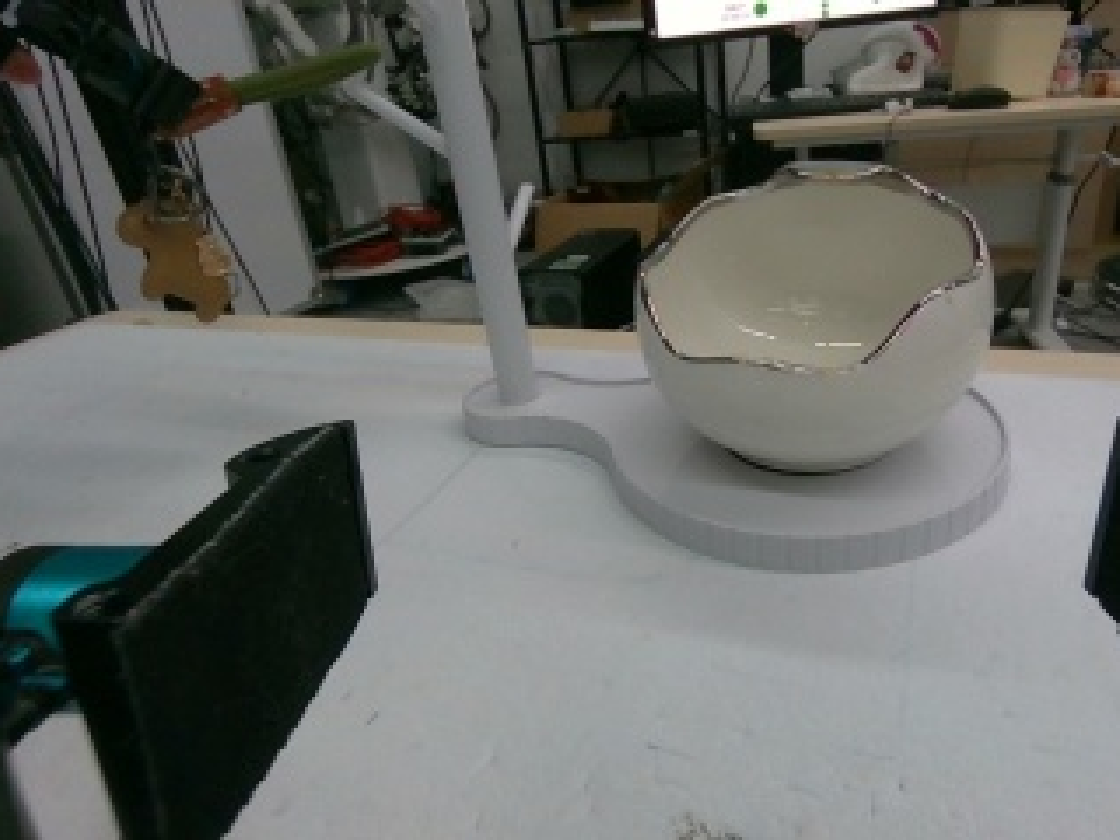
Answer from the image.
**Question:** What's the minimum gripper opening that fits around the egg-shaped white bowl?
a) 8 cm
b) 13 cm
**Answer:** b

